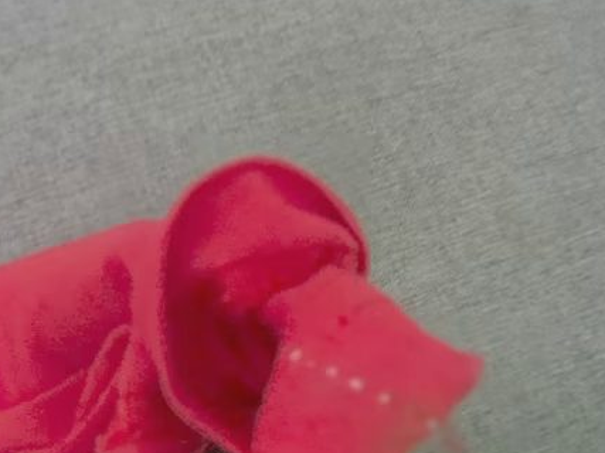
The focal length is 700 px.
What's the distance to pixel [16, 215] from the camera position? [metres] Round it.
Answer:
0.19
Need depth of pixel [329, 17] from the camera. [metres] Round it.
Answer:
0.22
Pixel [320, 98] — depth? [metres] Round it.
Answer:
0.20
What's the distance from my viewpoint to pixel [507, 116]? [metres] Round it.
Answer:
0.20
What's the distance from my viewpoint to pixel [571, 227]? [metres] Round it.
Answer:
0.19
